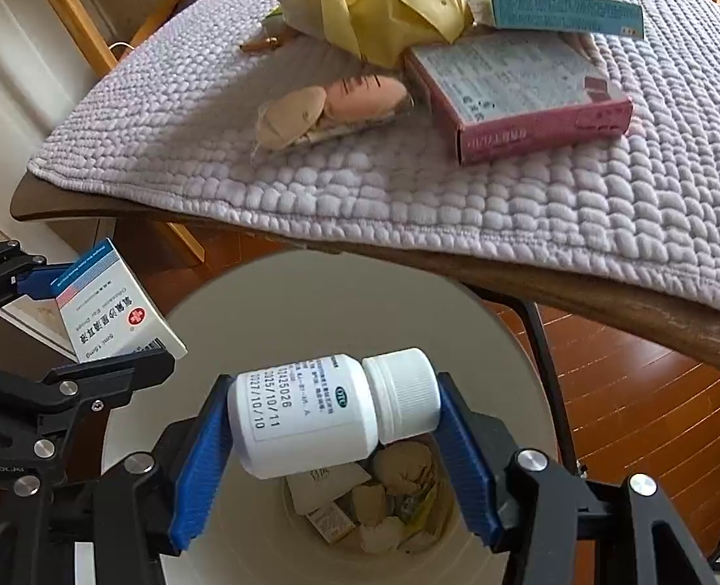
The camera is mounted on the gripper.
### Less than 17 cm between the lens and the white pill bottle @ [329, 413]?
Yep

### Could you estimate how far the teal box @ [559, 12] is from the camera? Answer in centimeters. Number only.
14.6

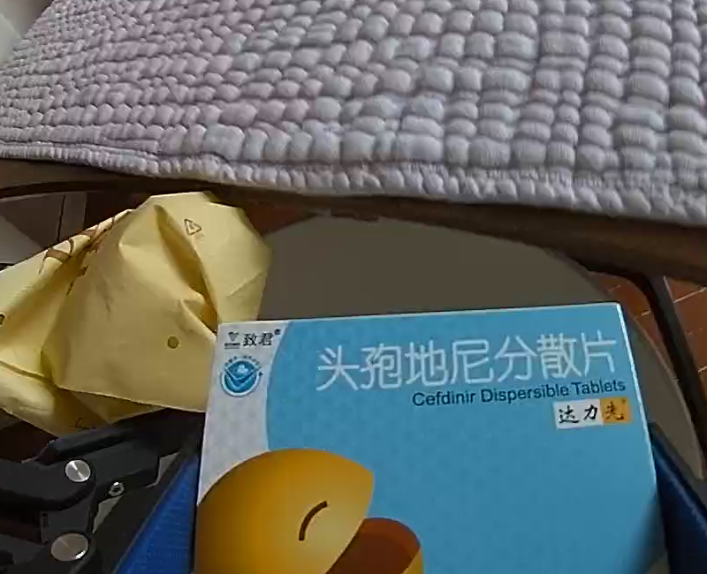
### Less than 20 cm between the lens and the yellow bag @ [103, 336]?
Yep

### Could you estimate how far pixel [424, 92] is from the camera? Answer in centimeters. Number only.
15.5

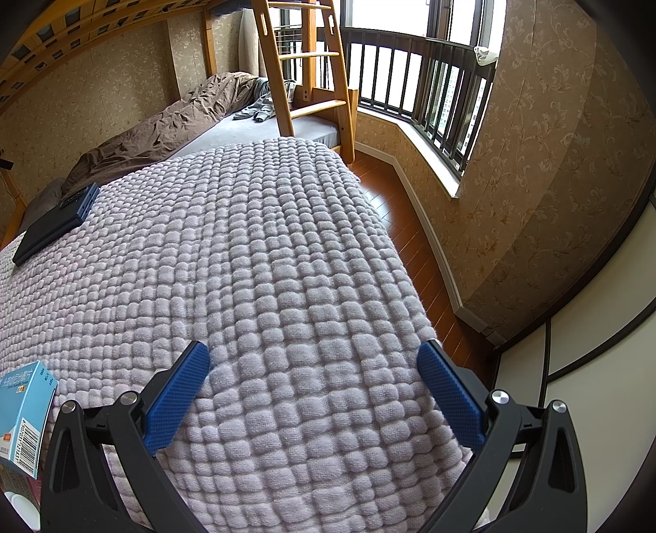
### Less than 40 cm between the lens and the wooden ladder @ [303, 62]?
Nope

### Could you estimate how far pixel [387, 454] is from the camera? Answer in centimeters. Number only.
8.0

